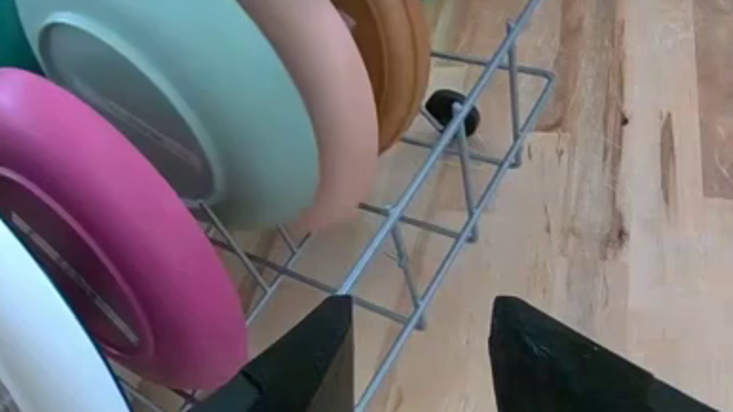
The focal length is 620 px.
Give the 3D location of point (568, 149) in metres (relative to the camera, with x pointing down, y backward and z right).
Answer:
(-0.043, -0.467, 0.152)

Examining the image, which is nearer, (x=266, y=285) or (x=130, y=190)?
(x=130, y=190)

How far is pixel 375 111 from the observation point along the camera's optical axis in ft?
1.106

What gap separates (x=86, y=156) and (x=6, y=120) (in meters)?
0.045

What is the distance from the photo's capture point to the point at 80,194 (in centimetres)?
23.9

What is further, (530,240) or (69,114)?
(530,240)

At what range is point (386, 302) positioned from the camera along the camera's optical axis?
0.415 m

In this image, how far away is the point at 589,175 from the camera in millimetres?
447

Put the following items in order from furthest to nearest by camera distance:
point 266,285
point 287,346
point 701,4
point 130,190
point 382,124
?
point 701,4 > point 266,285 > point 382,124 > point 130,190 > point 287,346

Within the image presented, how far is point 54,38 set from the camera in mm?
296

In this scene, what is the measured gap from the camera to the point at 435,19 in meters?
0.606

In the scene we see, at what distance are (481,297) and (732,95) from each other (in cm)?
25.4

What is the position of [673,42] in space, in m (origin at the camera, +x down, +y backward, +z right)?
(-0.135, -0.517, 0.254)

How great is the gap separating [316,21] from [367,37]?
49 millimetres

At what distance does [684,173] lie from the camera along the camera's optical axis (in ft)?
1.413

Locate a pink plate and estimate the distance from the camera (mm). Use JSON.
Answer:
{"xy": [97, 215], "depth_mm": 241}

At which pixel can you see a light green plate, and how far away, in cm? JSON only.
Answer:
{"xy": [164, 54], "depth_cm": 26.8}

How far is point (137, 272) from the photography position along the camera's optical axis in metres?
0.249

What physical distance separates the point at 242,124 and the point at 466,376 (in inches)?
8.02
